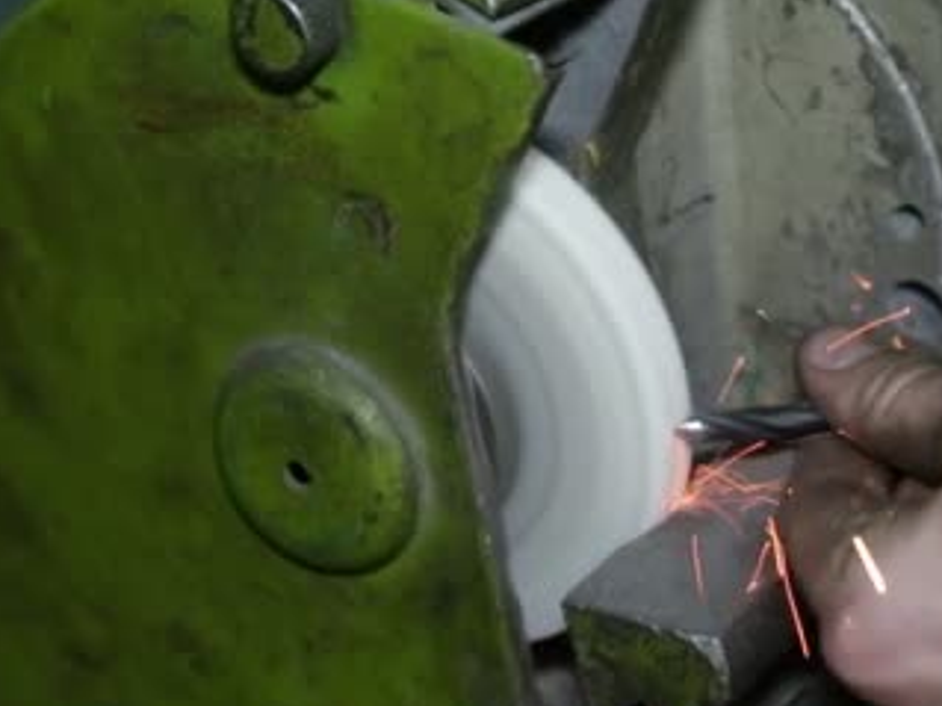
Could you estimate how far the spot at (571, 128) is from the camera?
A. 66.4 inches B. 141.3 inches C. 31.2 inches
C. 31.2 inches
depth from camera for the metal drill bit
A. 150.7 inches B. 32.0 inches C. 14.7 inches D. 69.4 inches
B. 32.0 inches
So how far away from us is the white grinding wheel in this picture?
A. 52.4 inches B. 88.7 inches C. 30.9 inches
C. 30.9 inches
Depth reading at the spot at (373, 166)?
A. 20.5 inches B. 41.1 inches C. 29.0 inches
C. 29.0 inches
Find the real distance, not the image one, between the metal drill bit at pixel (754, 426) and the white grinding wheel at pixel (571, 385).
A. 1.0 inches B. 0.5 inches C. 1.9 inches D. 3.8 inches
C. 1.9 inches
